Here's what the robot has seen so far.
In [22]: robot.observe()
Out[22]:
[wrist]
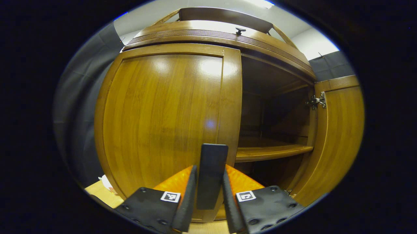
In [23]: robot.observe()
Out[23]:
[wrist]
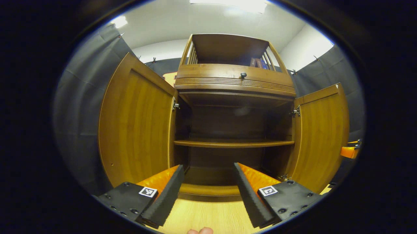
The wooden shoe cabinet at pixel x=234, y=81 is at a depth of 40 cm.
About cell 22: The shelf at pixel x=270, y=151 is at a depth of 19 cm.
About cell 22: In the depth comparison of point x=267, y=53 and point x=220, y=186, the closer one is point x=220, y=186.
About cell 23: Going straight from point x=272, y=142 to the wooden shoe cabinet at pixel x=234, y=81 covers 34 cm.
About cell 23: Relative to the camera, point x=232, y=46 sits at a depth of 63 cm.
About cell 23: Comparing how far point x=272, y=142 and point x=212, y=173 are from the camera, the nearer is point x=272, y=142.
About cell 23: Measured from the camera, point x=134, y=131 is 20 cm away.
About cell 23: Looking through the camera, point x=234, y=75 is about 40 cm away.
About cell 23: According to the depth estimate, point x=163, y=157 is 32 cm from the camera.
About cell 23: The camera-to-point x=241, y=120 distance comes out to 73 cm.
